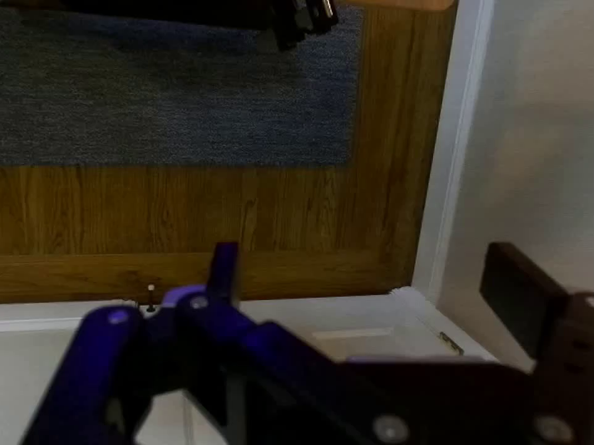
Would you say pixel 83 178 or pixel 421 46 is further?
pixel 421 46

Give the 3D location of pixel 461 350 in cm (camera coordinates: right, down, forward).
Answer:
(43.9, 34.2, 123.1)

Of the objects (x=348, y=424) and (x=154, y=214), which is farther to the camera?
(x=154, y=214)

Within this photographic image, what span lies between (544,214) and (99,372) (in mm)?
1166

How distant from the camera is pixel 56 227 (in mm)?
1202

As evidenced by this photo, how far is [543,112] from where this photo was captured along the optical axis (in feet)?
3.570

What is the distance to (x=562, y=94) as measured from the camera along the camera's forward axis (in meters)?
1.038

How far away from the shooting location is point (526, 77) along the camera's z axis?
44.93 inches

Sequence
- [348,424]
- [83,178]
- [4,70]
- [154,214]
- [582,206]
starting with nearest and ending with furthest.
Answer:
[348,424]
[582,206]
[4,70]
[83,178]
[154,214]

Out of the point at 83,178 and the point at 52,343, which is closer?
the point at 52,343

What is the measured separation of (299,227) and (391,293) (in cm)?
42.4

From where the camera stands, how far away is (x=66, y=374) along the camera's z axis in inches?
3.53

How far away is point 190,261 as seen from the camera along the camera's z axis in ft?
4.411

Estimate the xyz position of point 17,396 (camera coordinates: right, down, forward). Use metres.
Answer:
(-0.564, 0.351, 0.893)

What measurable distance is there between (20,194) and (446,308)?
49.74 inches

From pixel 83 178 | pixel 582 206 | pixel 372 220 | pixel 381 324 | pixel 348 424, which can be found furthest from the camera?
pixel 372 220

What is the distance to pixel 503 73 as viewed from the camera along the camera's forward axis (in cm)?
121.7

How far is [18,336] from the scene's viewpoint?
3.592ft

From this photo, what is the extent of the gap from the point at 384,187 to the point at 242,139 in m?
0.488

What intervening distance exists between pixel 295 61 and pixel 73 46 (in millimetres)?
565

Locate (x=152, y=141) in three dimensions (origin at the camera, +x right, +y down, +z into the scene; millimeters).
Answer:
(-388, -219, 1205)

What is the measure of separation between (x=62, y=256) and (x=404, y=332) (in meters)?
0.989

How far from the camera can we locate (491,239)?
125.0cm
